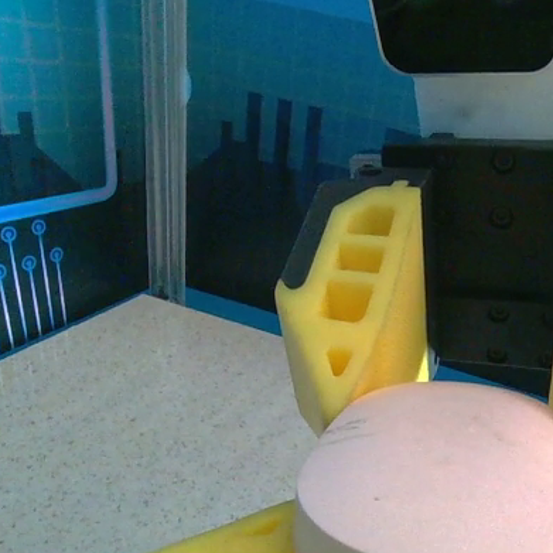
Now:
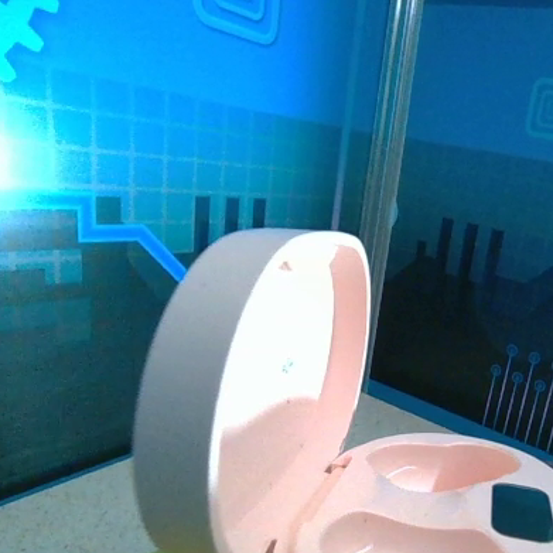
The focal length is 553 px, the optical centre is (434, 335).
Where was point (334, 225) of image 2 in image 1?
[106, 99]
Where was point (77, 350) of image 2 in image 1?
out of view
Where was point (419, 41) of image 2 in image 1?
out of view
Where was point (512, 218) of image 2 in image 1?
[330, 93]
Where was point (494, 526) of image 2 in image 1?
moved
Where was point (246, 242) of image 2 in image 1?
moved
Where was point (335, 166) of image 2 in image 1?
[93, 19]
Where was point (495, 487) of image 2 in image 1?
moved
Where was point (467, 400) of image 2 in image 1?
hidden
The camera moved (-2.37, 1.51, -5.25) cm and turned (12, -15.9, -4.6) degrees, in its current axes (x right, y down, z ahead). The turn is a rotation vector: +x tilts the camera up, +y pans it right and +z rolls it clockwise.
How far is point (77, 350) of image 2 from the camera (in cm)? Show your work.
Match in image 1: out of view, so can't triangulate
Estimated depth: about 56.9 cm
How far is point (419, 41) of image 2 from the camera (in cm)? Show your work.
Match in image 1: out of view, so can't triangulate
Estimated depth: about 81.3 cm
